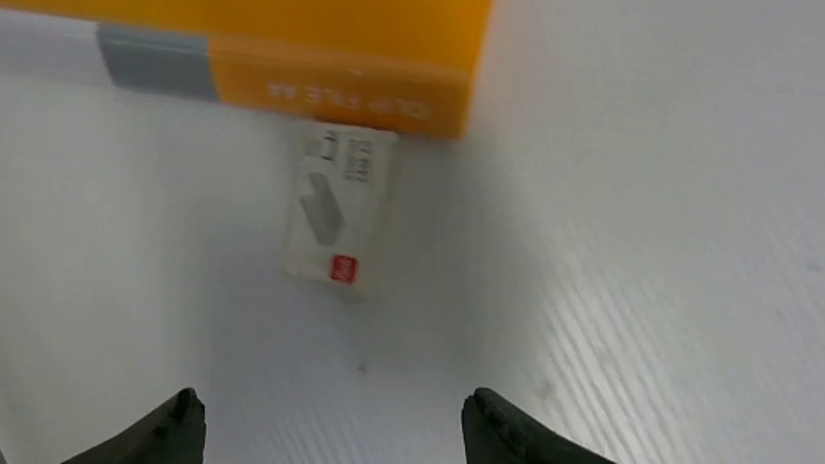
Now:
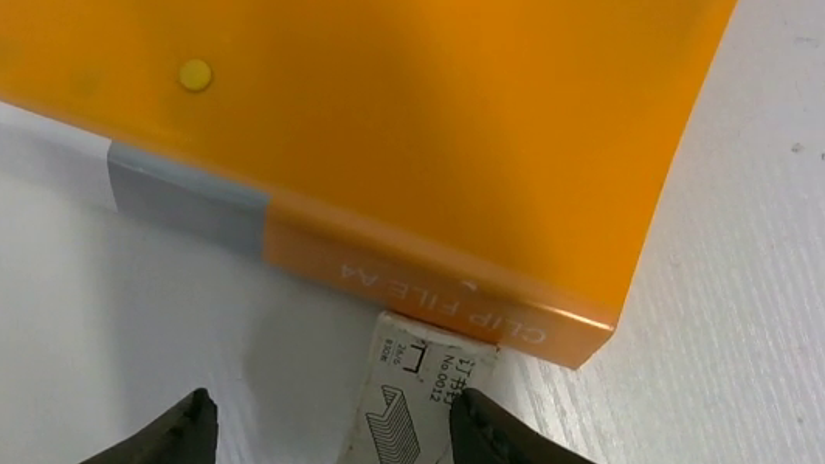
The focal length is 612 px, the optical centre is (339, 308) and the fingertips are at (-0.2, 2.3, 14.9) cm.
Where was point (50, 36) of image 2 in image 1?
out of view
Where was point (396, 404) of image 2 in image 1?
[320, 186]
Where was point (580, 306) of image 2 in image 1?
[443, 72]
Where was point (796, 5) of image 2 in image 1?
out of view
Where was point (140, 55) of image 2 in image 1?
out of view
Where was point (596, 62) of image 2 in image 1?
out of view
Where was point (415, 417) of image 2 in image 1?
[336, 194]
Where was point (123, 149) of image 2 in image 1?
[106, 28]
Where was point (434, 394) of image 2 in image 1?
[346, 174]
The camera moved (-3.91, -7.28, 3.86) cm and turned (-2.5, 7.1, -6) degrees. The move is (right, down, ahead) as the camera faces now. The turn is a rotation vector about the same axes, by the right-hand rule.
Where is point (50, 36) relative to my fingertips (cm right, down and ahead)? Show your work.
In image 1: out of view, so can't triangulate
Depth ≈ 15.1 cm
Right of the camera = (x − centre x) × depth / focal length = (50 − 339) × 15.1 / 612 = -7.1 cm
Down from the camera = (y − centre y) × depth / focal length = (36 − 308) × 15.1 / 612 = -6.7 cm
Offset = (right, down, depth) − fingertips = (-7.1, -6.7, 15.1) − (-0.2, 2.3, 14.9) = (-6.9, -9.0, 0.2) cm
Between the fingers? no
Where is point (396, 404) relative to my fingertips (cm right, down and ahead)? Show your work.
In image 1: (320, 186)
Lens distortion: small
With the camera's turn undone = (320, 186) rotated by (2.5, -7.1, 6) degrees = (258, 151)
Parallax in y = 151 − 404 = -253 px
Pixels from centre = 151 − 308 = -157 px
Depth = (focal length × move down − pixels from centre × move ahead) / parallax = (612 × (-7.28) − (-157) × 3.86) / (-253) = (-4455.36 − (-606.02)) / (-253) = -3849.34 / (-253) = 15.2 cm
Right of the camera = (x − centre x) × depth / focal length = (396 − 339) × 15.2 / 612 = 1.4 cm
Down from the camera = (y − centre y) × depth / focal length = (404 − 308) × 15.2 / 612 = 2.4 cm
Offset = (right, down, depth) − fingertips = (1.4, 2.4, 15.2) − (-0.2, 2.3, 14.9) = (1.6, 0.1, 0.3) cm
Between the fingers? yes
